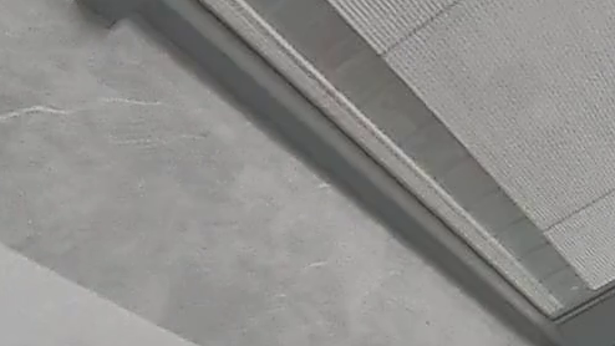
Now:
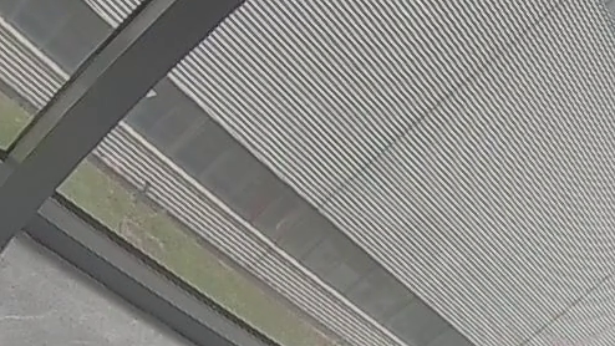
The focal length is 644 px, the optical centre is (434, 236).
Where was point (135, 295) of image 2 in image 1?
[248, 95]
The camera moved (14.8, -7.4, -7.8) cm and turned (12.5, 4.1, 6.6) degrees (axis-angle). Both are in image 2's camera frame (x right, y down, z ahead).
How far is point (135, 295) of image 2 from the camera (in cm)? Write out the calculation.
In image 1: (248, 95)
Lens distortion: too large to triangulate
Depth ≈ 107.4 cm
